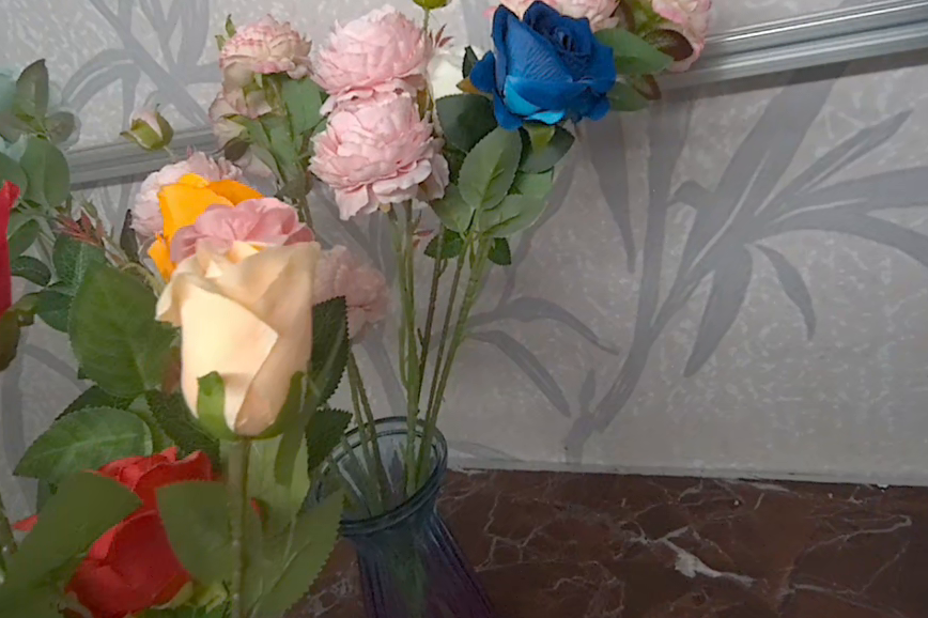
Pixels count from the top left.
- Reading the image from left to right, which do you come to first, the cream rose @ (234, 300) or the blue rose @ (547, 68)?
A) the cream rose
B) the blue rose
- A
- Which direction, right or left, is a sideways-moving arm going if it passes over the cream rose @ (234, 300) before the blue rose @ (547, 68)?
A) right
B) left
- A
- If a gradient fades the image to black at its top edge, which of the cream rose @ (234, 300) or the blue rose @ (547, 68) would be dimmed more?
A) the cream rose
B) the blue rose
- B
